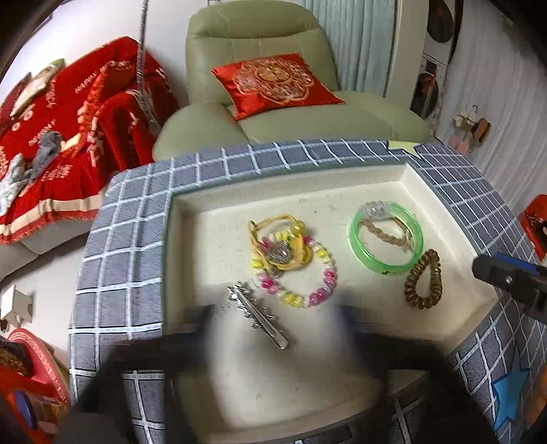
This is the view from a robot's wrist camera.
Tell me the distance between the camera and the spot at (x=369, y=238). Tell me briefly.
Roughly 190 millimeters.
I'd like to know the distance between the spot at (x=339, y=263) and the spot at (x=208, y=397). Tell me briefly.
Close to 150 millimeters.
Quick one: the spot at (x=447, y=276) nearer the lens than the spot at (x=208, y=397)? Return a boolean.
False
